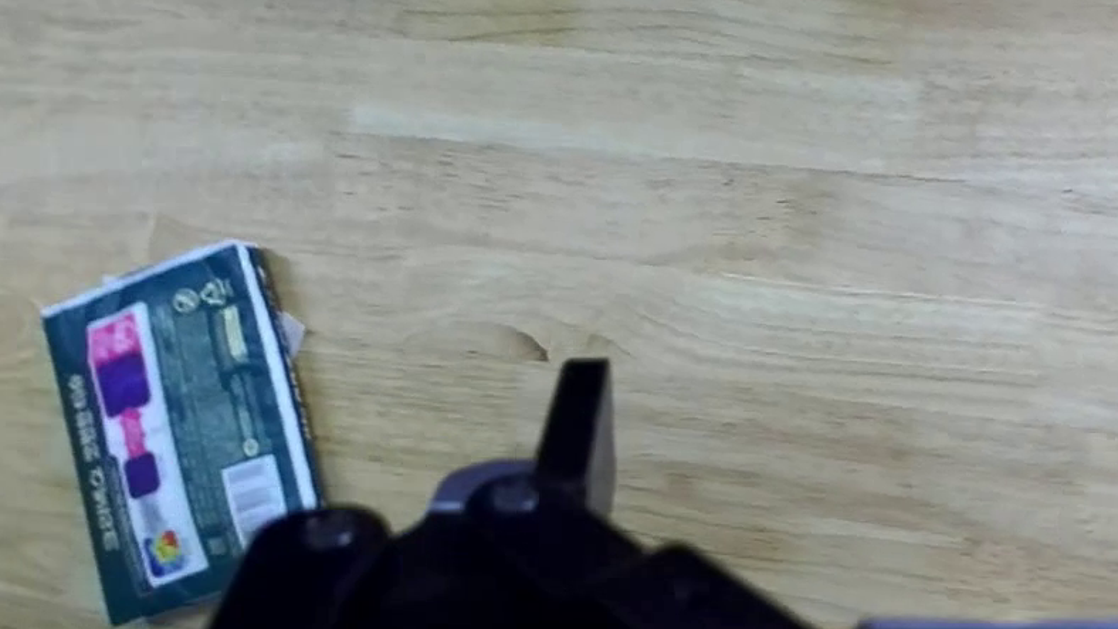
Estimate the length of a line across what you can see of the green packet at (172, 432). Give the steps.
True size ≈ 11.0 cm
Opposite edges: (76, 456), (301, 402)
Size in the image = sqrt((301 - 76)^2 + (456 - 402)^2) = 231 px
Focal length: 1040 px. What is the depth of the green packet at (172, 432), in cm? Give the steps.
Depth = focal length * true size / size in the image = 1040 * 11.0 / 231 = 49.5 cm
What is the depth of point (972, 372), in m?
0.450
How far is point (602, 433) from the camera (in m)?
0.142
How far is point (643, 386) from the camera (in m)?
0.476
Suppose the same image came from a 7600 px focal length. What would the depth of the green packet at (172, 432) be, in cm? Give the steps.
Depth = focal length * true size / size in the image = 7600 * 11.0 / 231 = 361.9 cm
